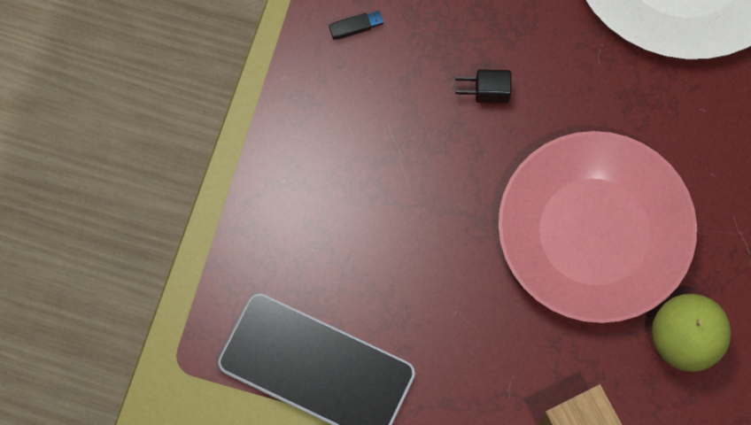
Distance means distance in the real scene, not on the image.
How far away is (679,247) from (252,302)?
1.207ft

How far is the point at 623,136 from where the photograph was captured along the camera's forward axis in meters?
1.523

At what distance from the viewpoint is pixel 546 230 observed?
1519 mm

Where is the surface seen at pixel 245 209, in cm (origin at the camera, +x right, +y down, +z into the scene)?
(-11.3, -0.3, 152.6)

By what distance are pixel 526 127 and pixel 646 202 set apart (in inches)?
4.86

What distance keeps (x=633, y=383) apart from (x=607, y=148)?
0.674ft

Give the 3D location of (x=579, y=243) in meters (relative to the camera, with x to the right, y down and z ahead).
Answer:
(0.176, 0.026, 1.516)

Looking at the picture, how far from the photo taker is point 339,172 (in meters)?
1.536

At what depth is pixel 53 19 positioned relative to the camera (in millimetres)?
2260

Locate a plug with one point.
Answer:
[355,25]

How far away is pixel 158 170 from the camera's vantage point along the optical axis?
220.6cm

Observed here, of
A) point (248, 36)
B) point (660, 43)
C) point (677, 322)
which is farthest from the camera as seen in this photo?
point (248, 36)

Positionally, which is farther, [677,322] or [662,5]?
[662,5]

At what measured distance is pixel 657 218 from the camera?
4.985ft

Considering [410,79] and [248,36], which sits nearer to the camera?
[410,79]

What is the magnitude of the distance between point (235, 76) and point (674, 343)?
3.104 ft

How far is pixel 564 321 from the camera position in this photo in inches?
59.11

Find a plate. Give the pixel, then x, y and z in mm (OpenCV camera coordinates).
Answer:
(598, 227), at (193, 13, 1521)

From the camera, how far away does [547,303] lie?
1.482 metres
